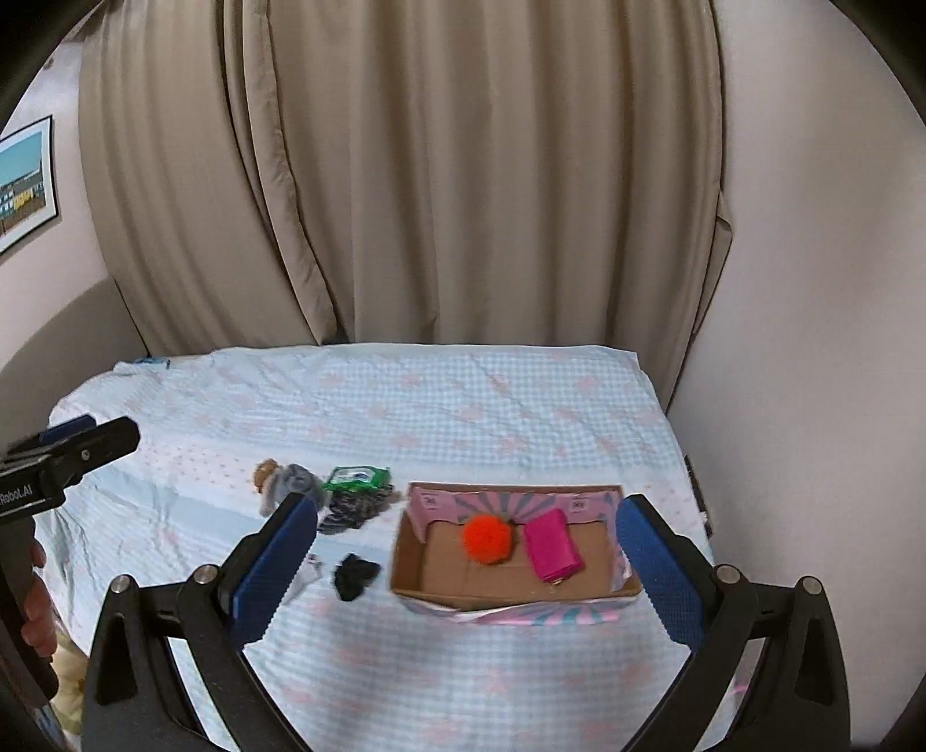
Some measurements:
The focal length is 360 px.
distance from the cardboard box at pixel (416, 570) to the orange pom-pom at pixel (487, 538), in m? 0.112 m
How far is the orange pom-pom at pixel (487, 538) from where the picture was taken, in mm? 461 mm
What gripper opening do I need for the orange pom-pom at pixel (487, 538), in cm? 7.3 cm
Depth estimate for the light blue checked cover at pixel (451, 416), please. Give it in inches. 28.2 in
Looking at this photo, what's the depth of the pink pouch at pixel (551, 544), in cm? 44.8 cm
